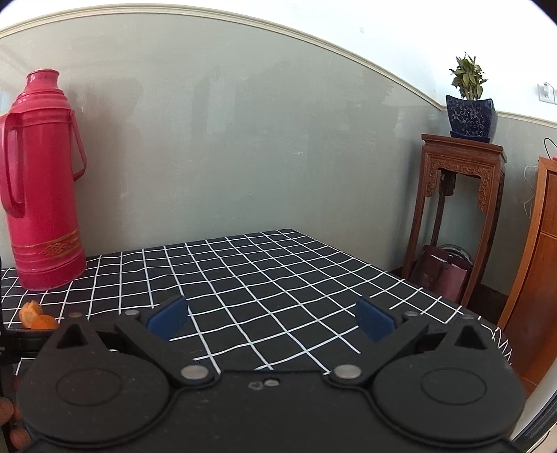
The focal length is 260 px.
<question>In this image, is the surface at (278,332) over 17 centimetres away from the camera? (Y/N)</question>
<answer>Y</answer>
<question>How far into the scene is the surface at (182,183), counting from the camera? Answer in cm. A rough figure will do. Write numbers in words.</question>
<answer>fifty-two centimetres</answer>
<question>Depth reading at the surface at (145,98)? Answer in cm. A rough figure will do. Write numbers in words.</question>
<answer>forty-three centimetres</answer>
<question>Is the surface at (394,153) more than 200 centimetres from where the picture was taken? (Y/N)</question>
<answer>N</answer>
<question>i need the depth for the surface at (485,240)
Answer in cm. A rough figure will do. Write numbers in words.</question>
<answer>sixty-three centimetres</answer>
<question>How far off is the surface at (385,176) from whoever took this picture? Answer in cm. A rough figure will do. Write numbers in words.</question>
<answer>eighty-six centimetres</answer>
